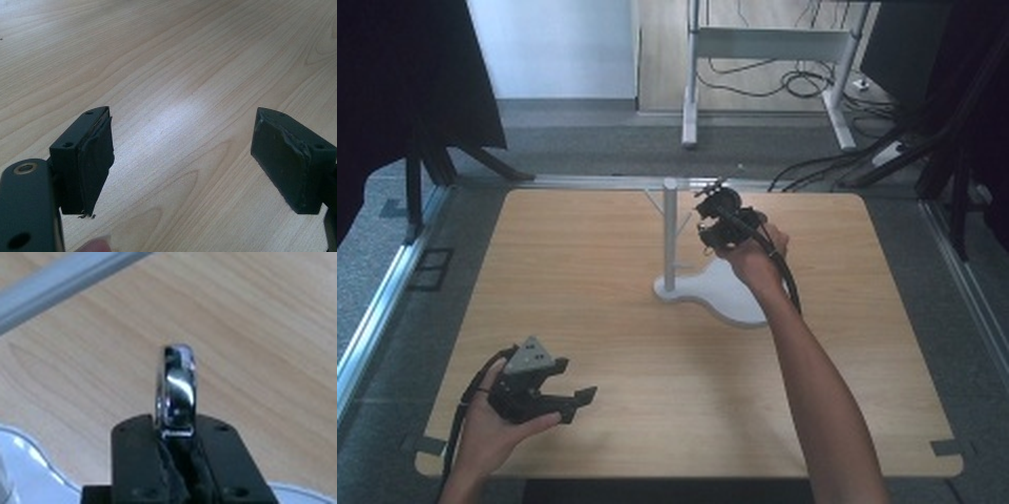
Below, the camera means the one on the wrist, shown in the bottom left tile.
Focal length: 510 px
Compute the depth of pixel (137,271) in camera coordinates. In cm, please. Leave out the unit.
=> 28.9
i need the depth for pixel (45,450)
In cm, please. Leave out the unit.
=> 23.7
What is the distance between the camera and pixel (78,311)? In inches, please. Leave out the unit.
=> 10.7
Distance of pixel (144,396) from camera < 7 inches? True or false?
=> False
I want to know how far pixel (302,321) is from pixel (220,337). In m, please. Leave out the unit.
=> 0.050
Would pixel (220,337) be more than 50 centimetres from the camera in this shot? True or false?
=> False
